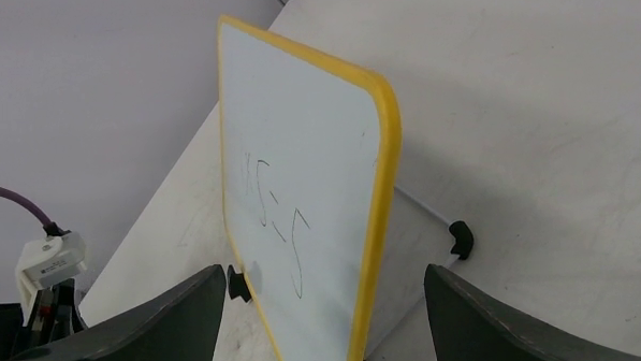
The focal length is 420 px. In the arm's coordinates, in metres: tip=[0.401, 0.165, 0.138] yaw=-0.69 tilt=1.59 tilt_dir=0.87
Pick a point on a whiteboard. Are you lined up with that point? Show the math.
Whiteboard: pixel (293, 158)
Spot straight below the gripper: (362, 303)
Offset right in the picture ~ -0.025 m
Offset up in the picture ~ 0.087 m
Picture right, in the arm's axes = (cos(yaw), sin(yaw)) = (cos(-0.69), sin(-0.69)) = (0.771, -0.637)
Picture up, in the arm's axes = (-sin(yaw), cos(yaw)) = (0.637, 0.771)
Move = offset right * picture right + offset up * picture up = -0.025 * (0.771, -0.637) + 0.087 * (0.637, 0.771) = (0.036, 0.083) m
New position = tip + move = (0.401, 0.165) + (0.036, 0.083) = (0.437, 0.248) m
Length of the move = sqrt(0.036**2 + 0.083**2) = 0.090 m
Lined up (within 0.02 m)? 0.090 >= 0.02, so no
